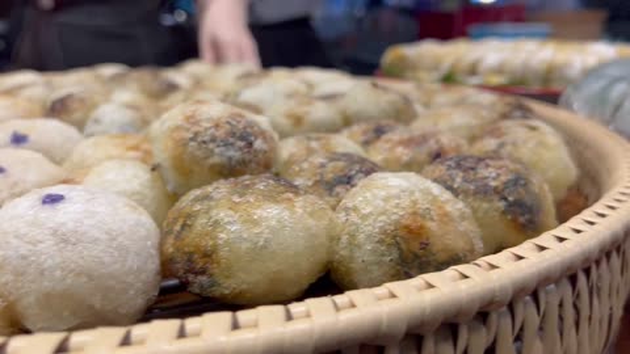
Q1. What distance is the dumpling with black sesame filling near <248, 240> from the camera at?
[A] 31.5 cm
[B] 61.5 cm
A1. [A] 31.5 cm

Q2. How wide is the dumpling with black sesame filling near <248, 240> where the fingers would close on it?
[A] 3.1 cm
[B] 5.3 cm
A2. [B] 5.3 cm

